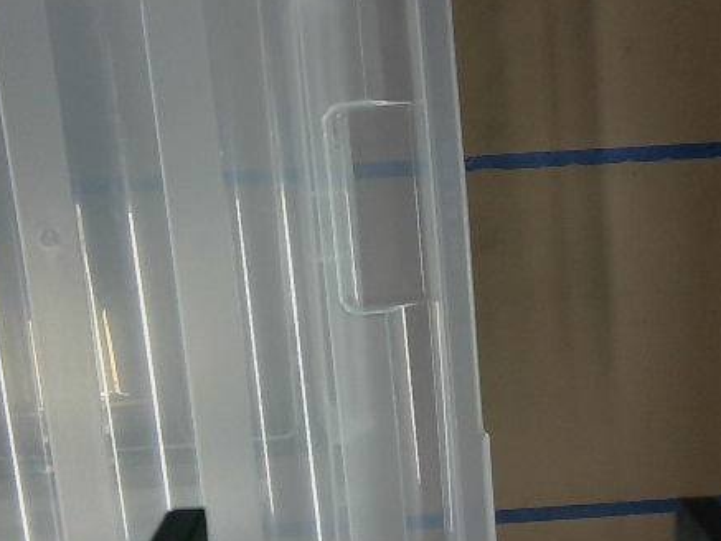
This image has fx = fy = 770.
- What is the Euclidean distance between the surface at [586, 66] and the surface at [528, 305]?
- ~157 mm
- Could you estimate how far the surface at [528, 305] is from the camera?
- ~502 mm
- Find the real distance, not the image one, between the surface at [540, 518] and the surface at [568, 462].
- ~44 mm
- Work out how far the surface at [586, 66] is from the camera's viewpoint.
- ~476 mm
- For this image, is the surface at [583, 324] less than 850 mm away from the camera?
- yes
